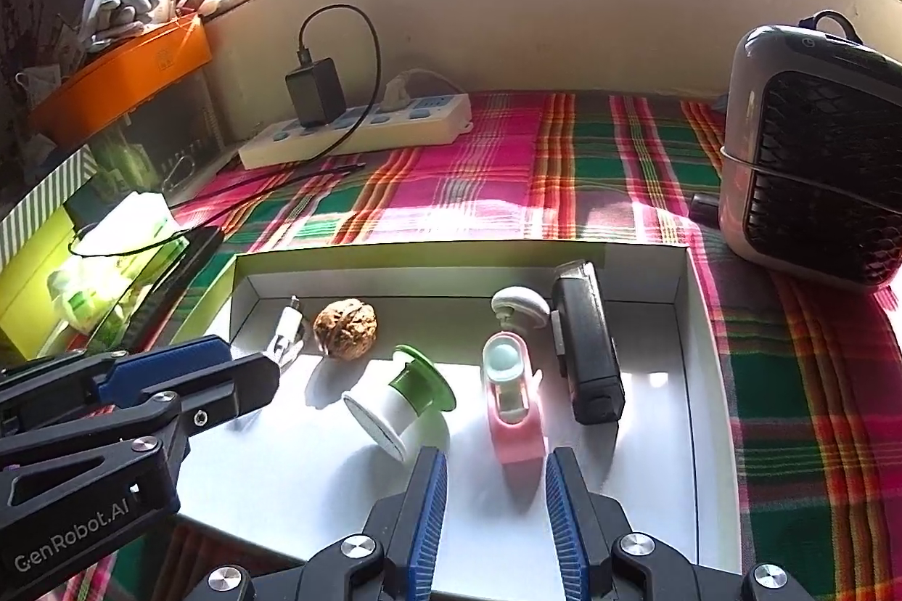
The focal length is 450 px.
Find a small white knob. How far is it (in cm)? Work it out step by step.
Location: (519, 306)
Edges: (491, 308), (549, 308)
Apparent size = 549 - 491 = 58 px
Actual size: about 2.5 cm
Distance from the camera = focal length * actual size / apparent size = 450 * 2.5 / 58 = 19.4 cm
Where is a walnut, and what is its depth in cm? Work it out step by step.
Location: (345, 328)
Edges: (316, 340), (377, 320)
Apparent size = sqrt((377 - 316)^2 + (340 - 320)^2) = 64 px
Actual size: about 3.0 cm
Distance from the camera = focal length * actual size / apparent size = 450 * 3.0 / 64 = 21.1 cm
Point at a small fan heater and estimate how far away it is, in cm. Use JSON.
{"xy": [829, 152], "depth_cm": 14.6}
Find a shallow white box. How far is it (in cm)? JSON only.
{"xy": [706, 385], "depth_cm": 14.7}
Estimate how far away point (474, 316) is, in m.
0.21
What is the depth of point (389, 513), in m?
0.09
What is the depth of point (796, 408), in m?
0.16
